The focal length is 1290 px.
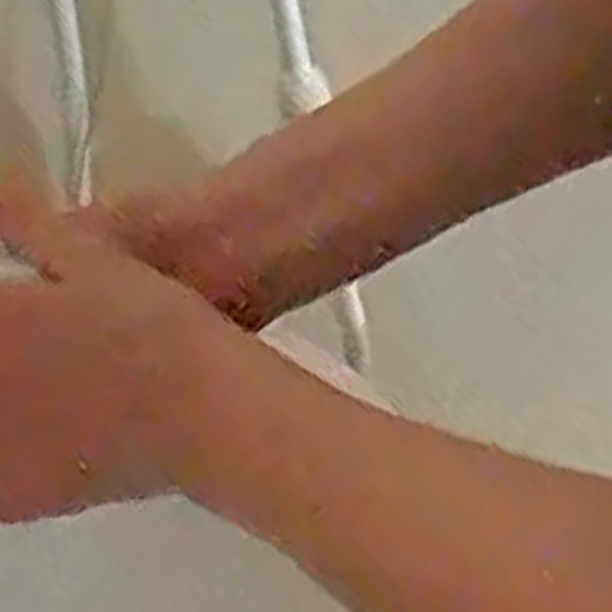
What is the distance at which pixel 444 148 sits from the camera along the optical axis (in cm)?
46.4

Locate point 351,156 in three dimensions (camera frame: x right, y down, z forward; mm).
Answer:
(16, -54, 460)

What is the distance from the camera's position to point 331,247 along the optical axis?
0.47 metres

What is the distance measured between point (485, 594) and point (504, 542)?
0.046 feet

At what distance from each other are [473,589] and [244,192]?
0.578 ft

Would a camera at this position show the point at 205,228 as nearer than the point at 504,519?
No

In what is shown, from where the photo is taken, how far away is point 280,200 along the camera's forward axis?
0.46 metres

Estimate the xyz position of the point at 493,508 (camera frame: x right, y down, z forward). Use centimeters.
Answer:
(4.9, 5.3, 34.8)

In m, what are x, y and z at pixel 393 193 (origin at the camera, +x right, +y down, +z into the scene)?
(0.032, -0.041, 0.466)

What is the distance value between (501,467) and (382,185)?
143 millimetres

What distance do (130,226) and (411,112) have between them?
109mm

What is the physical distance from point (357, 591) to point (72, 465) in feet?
0.43

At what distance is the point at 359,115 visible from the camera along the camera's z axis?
459 millimetres

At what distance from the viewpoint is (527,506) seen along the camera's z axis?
1.128 feet

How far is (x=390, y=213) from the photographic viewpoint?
468mm

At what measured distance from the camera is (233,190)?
460mm

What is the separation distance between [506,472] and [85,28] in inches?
19.65

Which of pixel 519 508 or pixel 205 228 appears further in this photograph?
pixel 205 228

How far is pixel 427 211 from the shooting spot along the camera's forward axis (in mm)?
470

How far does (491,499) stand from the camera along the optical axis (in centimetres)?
35.0
